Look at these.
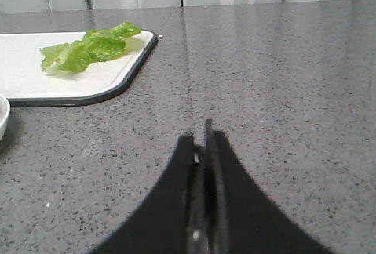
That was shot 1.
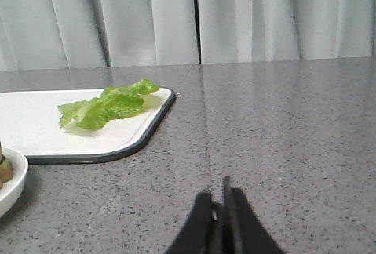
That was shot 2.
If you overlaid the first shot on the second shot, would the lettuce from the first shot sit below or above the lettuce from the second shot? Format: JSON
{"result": "above"}
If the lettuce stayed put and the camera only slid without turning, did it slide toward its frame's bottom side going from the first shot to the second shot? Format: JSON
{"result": "no"}
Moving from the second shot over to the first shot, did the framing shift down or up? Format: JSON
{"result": "down"}
